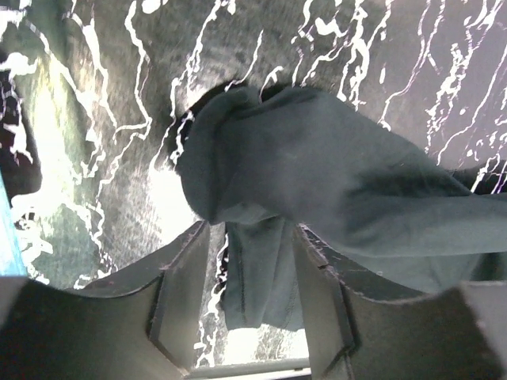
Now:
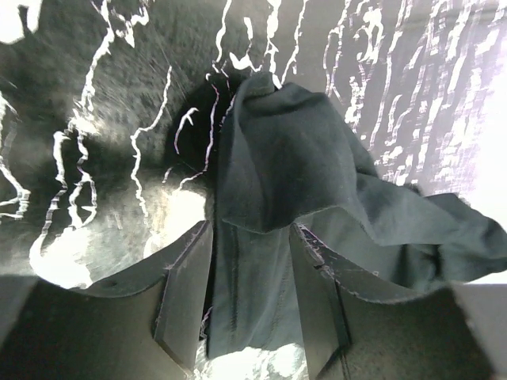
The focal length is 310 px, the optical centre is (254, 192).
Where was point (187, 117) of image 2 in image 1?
[272, 75]
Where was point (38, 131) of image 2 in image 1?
[162, 76]
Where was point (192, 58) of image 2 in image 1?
[281, 23]
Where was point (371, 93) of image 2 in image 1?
[479, 62]
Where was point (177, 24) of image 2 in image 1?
out of view
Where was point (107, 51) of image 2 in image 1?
[214, 18]
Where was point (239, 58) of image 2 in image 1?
[326, 23]
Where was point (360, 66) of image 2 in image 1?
[468, 33]
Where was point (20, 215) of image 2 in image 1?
[146, 137]
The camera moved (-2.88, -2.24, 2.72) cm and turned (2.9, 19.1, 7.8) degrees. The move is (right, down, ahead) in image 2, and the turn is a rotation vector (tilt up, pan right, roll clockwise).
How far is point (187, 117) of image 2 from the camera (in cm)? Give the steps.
Same point in image 1: (272, 75)
Lens distortion: small
Corrected for the turn = (272, 75) rotated by (-2.9, -19.1, -7.8) degrees = (152, 94)
Shift in x = 152 − 187 = -35 px
Pixels from centre = 152 − 254 = -102 px
Depth = (focal length × move right − pixels from centre × move ahead) / shift = (310 × (-2.88) − (-102) × 2.72) / (-35) = (-892.8 − (-277.44)) / (-35) = -615.36 / (-35) = 17.6 cm
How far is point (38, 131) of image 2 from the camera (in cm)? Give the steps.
Same point in image 1: (162, 76)
Lens distortion: small
Corrected for the turn = (162, 76) rotated by (-2.9, -19.1, -7.8) degrees = (17, 97)
Shift in y = 97 − 131 = -34 px
Pixels from centre = 97 − 192 = -95 px
Depth = (focal length × move down − pixels from centre × move ahead) / shift = (310 × (-2.24) − (-95) × 2.72) / (-34) = (-694.4 − (-258.4)) / (-34) = -436 / (-34) = 12.8 cm
